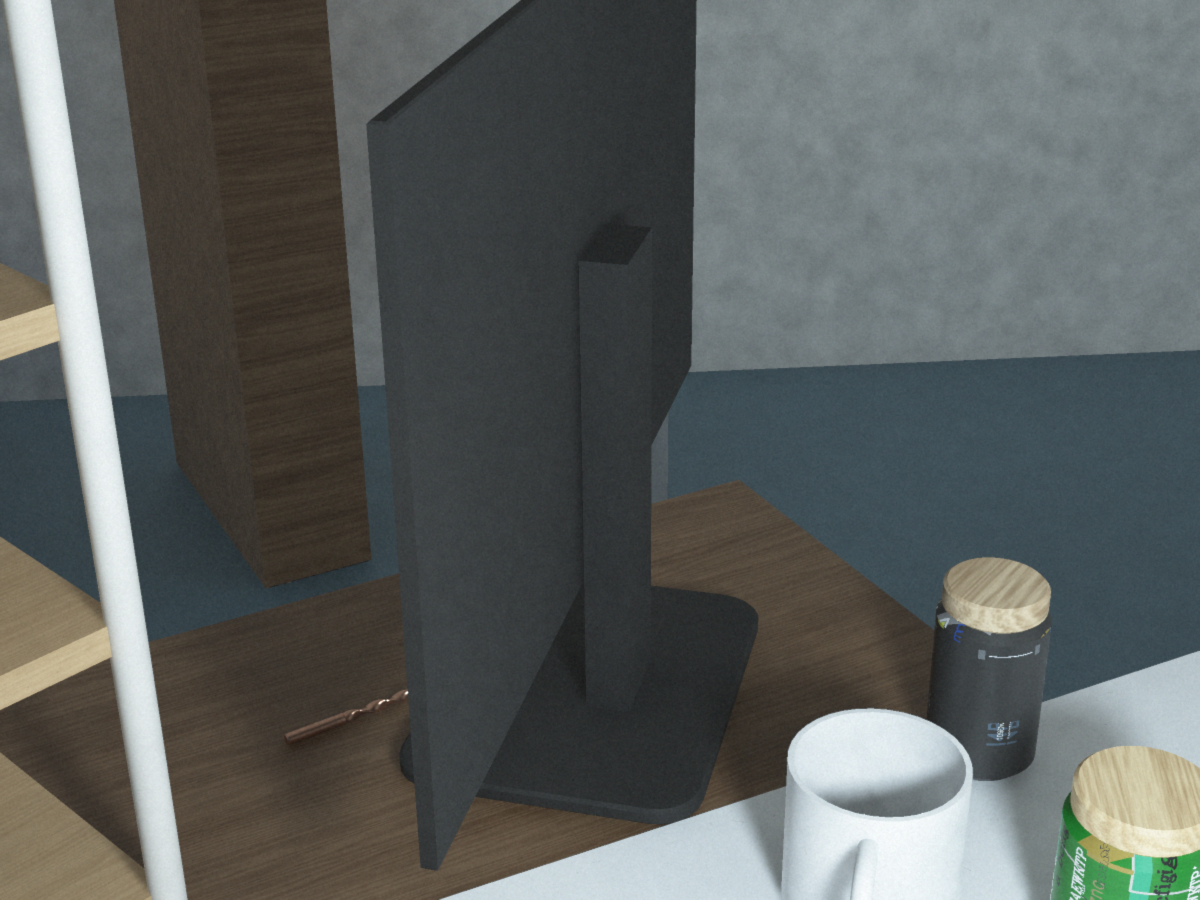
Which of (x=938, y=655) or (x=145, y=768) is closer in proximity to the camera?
(x=145, y=768)

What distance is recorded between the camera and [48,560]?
280.1 centimetres

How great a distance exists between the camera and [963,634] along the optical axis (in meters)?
0.92

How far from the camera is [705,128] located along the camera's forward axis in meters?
3.19

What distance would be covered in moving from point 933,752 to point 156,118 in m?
2.06

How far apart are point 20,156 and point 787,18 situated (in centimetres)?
136.9

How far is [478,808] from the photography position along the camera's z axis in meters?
0.94

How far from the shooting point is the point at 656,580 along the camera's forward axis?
1.15m

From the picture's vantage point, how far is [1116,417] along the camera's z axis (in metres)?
3.21

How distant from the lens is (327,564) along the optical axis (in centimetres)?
275.0

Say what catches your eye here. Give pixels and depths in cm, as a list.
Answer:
- jar (991, 663): 91.6 cm
- monitor (546, 418): 85.9 cm

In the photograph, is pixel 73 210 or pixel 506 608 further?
pixel 506 608

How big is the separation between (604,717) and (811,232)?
2397 millimetres

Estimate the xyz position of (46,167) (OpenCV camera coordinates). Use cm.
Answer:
(-21.6, -11.0, 69.1)

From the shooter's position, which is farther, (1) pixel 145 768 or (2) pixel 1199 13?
(2) pixel 1199 13

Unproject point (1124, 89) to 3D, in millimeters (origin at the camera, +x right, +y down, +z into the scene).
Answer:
(953, -655, 3216)

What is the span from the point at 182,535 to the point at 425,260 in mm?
2296

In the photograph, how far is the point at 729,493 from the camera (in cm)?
125.1
